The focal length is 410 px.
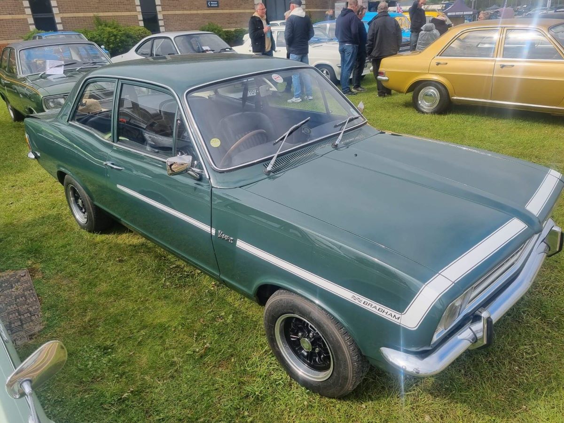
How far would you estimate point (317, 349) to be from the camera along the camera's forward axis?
2.34 meters

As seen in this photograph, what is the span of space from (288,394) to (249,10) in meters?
27.5

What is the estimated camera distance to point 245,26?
2620 cm

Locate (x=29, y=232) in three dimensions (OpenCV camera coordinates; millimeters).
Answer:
(-2751, 228, 4418)

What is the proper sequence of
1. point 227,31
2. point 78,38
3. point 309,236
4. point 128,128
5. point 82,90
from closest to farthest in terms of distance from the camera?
point 309,236
point 128,128
point 82,90
point 78,38
point 227,31

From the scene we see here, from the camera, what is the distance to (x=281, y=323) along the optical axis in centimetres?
239

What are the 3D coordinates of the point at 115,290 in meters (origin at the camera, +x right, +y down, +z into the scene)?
(-1.41, 0.67, 3.45)

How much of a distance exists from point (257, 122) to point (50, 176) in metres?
4.48

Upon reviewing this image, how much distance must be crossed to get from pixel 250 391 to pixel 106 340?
3.91 ft

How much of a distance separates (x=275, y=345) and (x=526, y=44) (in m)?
6.40

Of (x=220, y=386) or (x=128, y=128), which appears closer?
(x=220, y=386)

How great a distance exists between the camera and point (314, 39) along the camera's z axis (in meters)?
11.5

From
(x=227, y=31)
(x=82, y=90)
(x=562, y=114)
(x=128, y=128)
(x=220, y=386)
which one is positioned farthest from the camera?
(x=227, y=31)

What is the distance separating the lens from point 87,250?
4016 mm

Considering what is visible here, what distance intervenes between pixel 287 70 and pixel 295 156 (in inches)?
36.4

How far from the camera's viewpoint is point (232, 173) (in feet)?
8.42

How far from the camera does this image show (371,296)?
6.17ft

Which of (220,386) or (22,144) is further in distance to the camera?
(22,144)

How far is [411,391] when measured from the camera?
2.41 metres

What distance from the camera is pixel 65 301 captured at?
3.36 metres

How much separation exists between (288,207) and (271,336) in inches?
32.2

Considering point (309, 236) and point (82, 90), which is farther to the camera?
point (82, 90)

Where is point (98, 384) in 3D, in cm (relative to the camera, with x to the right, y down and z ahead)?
(-118, 111, 261)
